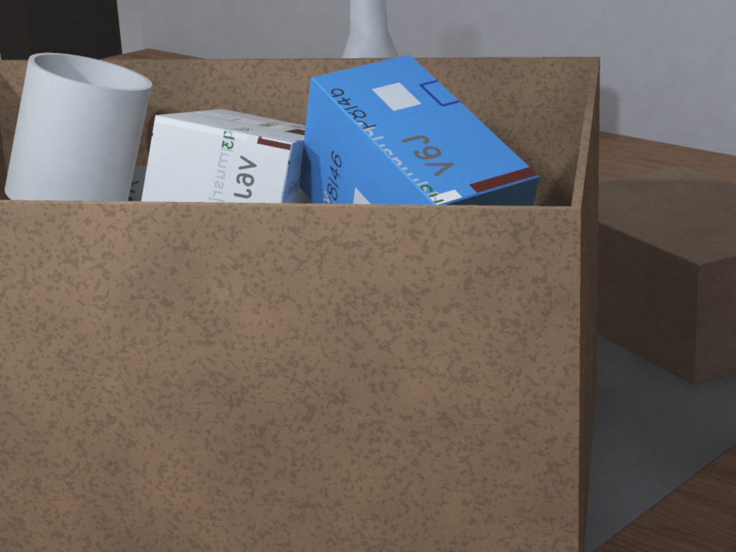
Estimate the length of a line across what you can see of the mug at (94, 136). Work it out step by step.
Actual size: about 7.0 cm
Edges: (17, 122), (139, 144)
Apparent size = sqrt((139 - 17)^2 + (144 - 122)^2) = 124 px
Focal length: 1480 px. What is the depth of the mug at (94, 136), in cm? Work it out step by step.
Depth = focal length * actual size / apparent size = 1480 * 7.0 / 124 = 83.5 cm
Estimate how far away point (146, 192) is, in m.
0.805
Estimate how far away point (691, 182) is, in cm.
110.4
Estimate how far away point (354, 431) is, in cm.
68.8
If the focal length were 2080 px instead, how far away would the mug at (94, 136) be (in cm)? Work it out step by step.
Depth = focal length * actual size / apparent size = 2080 * 7.0 / 124 = 117.4 cm
